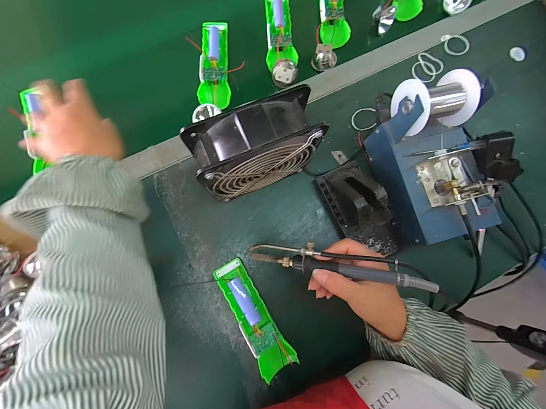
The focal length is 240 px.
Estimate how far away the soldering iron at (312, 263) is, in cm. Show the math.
Edges: (250, 254), (437, 284)
True span parallel to the image plane ≈ 21.1 cm
Span in the image = √((437 - 250)² + (284 - 254)²) = 189 px
Depth = focal length · true span / span in the image = 240 · 21.1 / 189 = 26.8 cm
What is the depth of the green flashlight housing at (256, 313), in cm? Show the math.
Edges: (220, 267), (281, 369)
True span parallel to the image plane ≈ 16.7 cm
Span in the image = √((281 - 220)² + (369 - 267)²) = 119 px
Depth = focal length · true span / span in the image = 240 · 16.7 / 119 = 33.7 cm
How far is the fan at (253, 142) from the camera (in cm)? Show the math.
Edges: (196, 174), (328, 125)
True span parallel to the image plane ≈ 18.3 cm
Span in the image = √((328 - 196)² + (174 - 125)²) = 141 px
Depth = focal length · true span / span in the image = 240 · 18.3 / 141 = 31.1 cm
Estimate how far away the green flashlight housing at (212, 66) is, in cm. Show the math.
Edges: (220, 22), (220, 109)
True span parallel to the image plane ≈ 14.7 cm
Span in the image = 109 - 22 = 87 px
Depth = focal length · true span / span in the image = 240 · 14.7 / 87 = 40.6 cm
